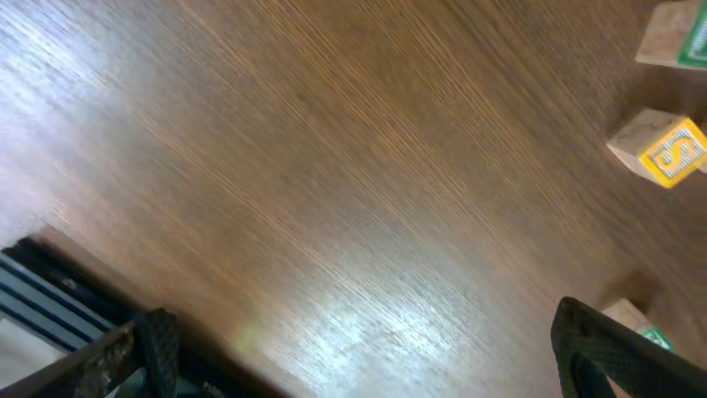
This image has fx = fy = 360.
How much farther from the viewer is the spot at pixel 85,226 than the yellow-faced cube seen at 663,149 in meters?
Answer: 0.068 m
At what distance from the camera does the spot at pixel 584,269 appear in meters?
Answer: 0.267 m
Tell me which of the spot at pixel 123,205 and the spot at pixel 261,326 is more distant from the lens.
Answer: The spot at pixel 261,326
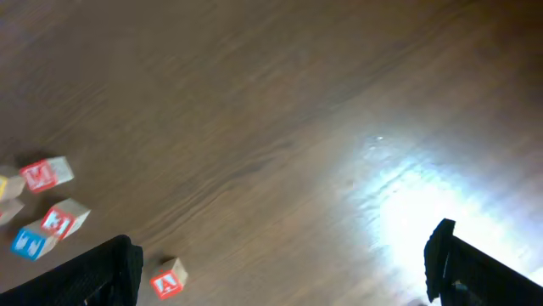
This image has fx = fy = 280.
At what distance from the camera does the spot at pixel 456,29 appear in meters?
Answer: 0.348 m
